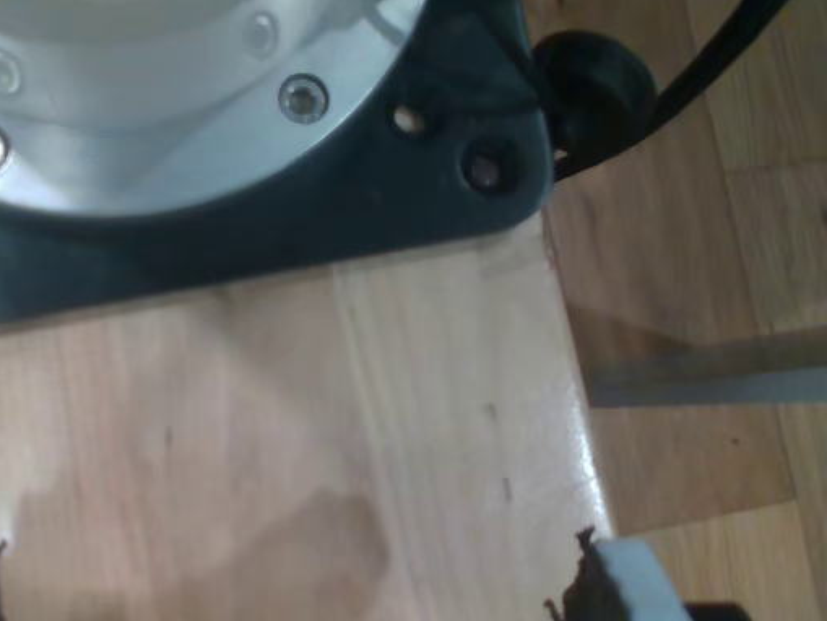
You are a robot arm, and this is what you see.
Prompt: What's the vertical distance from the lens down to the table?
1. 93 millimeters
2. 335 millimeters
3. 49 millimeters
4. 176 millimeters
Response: 4. 176 millimeters

